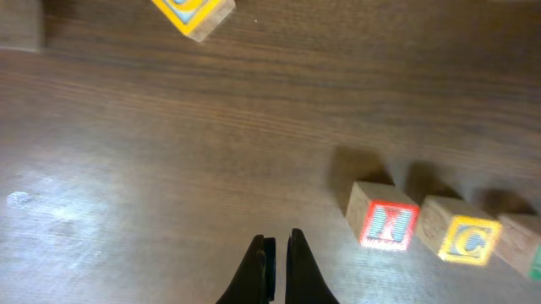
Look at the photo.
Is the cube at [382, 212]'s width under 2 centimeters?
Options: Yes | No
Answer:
No
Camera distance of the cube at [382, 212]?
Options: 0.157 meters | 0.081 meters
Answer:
0.157 meters
